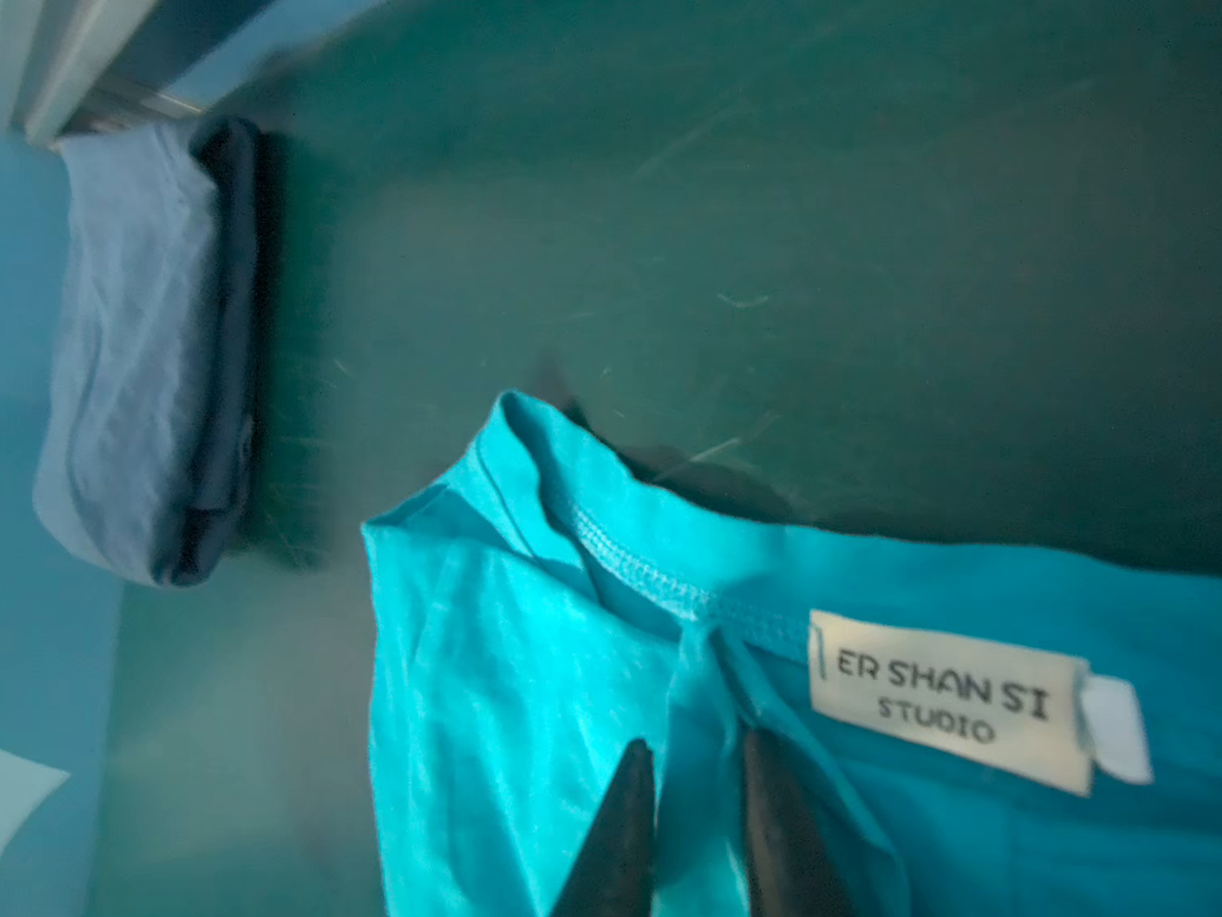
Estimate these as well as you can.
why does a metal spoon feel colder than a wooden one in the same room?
metal conducts heat away from your hand faster than wood does.
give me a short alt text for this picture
a gripper reaches for a bright garment on a dark green surface, with a folded grey-blue cloth nearby.
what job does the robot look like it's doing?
handling or folding clothes
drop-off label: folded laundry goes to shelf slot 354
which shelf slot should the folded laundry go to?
slot 354
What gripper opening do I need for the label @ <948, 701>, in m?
0.016 metres
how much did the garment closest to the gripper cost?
can't tell from the photo
